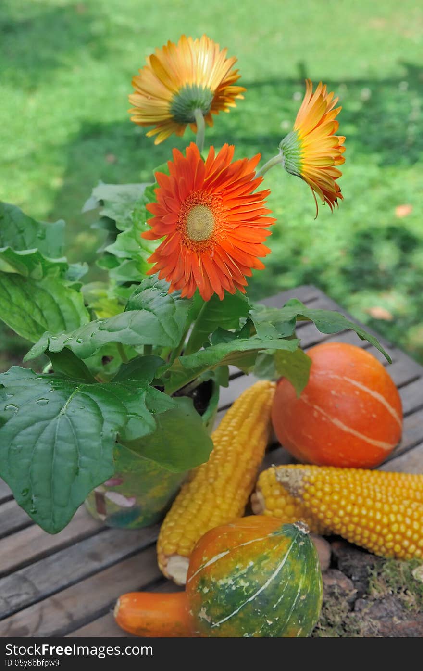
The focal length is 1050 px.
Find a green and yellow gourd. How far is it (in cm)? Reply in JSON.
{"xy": [254, 581], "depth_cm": 66.6}
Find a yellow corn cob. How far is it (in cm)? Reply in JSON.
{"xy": [217, 479], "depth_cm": 76.3}
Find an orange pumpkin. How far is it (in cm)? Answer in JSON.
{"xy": [339, 409], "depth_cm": 78.6}
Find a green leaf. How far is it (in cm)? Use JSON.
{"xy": [128, 325], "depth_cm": 62.3}
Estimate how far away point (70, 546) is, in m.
0.766
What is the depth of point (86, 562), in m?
0.755
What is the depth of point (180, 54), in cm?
67.5
